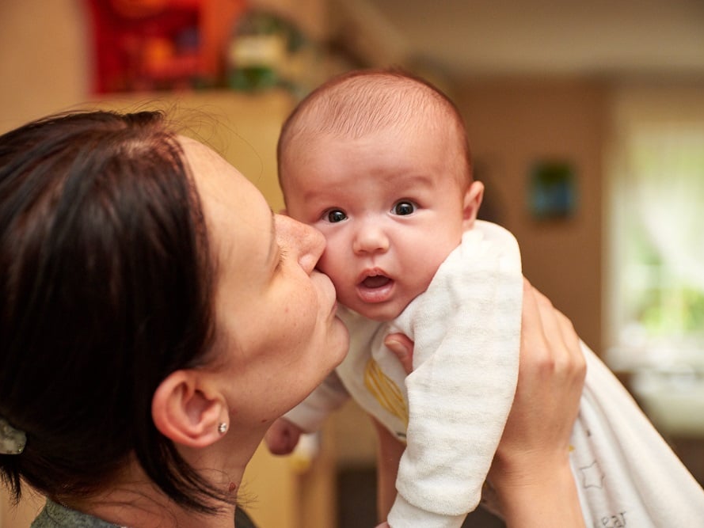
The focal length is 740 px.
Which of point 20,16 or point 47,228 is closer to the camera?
point 47,228

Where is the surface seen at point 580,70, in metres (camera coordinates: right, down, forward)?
(2.17, -1.84, 6.98)

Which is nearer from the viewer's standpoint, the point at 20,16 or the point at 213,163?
the point at 213,163

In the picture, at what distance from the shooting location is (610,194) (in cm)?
717

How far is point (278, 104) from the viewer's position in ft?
7.45

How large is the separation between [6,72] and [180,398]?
8.02 feet

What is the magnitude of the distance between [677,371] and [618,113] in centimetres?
276

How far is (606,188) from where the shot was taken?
23.4 feet

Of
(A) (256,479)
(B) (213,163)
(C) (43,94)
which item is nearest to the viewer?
(B) (213,163)

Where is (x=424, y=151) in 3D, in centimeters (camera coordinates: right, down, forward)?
(9, -14, 90)

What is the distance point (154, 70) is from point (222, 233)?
6.72 ft

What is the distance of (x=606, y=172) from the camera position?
23.4ft

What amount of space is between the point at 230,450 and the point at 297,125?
412 mm

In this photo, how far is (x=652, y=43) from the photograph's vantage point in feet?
20.1

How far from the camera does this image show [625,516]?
3.03ft

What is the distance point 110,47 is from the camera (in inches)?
109

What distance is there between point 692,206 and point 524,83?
209 centimetres

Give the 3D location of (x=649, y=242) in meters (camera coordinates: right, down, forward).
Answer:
(3.03, -0.22, 7.50)

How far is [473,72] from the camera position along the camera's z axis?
23.5ft

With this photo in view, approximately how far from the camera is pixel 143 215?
642 millimetres

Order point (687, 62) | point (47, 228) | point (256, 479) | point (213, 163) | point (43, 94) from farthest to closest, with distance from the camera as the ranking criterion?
point (687, 62) > point (43, 94) > point (256, 479) > point (213, 163) > point (47, 228)

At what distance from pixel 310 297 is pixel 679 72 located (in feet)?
23.8

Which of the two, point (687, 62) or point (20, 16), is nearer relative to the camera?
point (20, 16)
